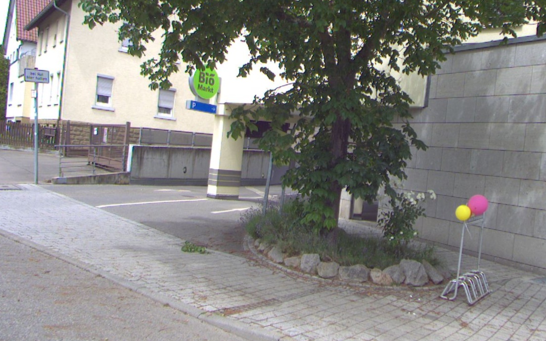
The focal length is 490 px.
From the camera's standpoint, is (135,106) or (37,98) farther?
(37,98)

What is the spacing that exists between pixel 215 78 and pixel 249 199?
4583 mm

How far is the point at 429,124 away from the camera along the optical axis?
1075 cm

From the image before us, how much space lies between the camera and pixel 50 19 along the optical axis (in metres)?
30.2

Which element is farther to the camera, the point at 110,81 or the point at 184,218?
the point at 110,81

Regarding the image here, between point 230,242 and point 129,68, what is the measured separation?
2049cm

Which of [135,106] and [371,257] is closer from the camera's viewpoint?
[371,257]

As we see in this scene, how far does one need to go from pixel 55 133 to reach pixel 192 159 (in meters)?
9.48

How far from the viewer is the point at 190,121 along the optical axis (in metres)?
29.1

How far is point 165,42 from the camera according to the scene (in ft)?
27.2

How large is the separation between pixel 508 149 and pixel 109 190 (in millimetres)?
10533

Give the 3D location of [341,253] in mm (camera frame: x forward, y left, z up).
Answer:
(7523, -1068, -1248)

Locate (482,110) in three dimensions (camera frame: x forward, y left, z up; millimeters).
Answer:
(9581, -4264, 1165)

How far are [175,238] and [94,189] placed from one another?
6.29m

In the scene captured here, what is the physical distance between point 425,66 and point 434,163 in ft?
15.7

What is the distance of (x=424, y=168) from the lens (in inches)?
424

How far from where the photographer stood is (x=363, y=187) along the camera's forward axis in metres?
6.96

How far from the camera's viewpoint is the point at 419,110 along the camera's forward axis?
36.3 feet

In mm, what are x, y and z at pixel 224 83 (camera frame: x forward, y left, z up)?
(15427, 1472, 2619)

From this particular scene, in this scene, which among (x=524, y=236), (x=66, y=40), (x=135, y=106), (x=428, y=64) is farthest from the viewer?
(x=135, y=106)

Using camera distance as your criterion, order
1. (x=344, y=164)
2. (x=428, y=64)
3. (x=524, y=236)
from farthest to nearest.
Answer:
(x=524, y=236) > (x=344, y=164) > (x=428, y=64)

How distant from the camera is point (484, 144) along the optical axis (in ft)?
31.1

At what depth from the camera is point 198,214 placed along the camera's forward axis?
11.6 meters
